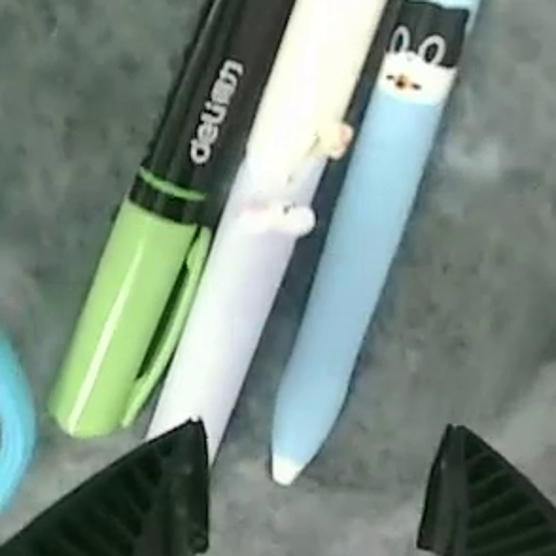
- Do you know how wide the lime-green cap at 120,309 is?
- 1.5 cm
